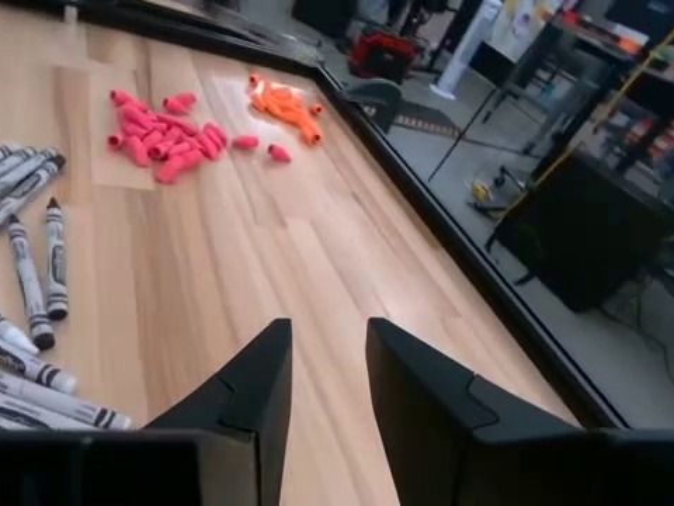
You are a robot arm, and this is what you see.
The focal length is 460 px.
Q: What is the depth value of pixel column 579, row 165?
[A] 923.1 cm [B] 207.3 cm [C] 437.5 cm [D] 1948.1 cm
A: [B]
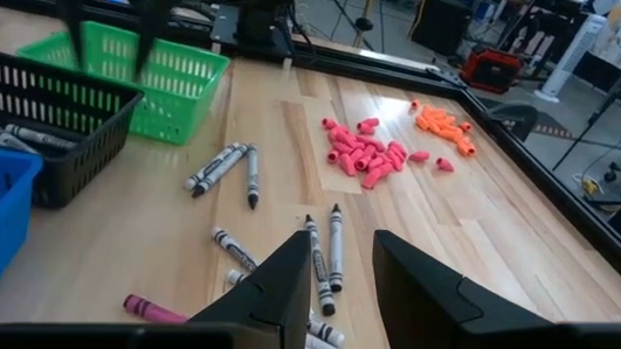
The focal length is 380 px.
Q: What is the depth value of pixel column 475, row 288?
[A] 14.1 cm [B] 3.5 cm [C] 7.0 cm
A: [C]
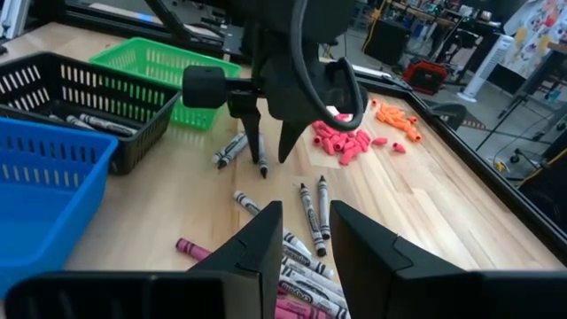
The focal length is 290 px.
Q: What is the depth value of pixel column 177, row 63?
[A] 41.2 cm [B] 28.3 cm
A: [A]
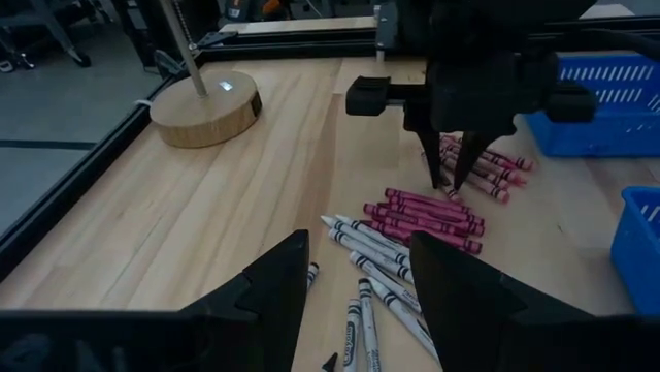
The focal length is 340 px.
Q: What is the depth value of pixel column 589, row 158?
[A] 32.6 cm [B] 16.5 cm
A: [A]
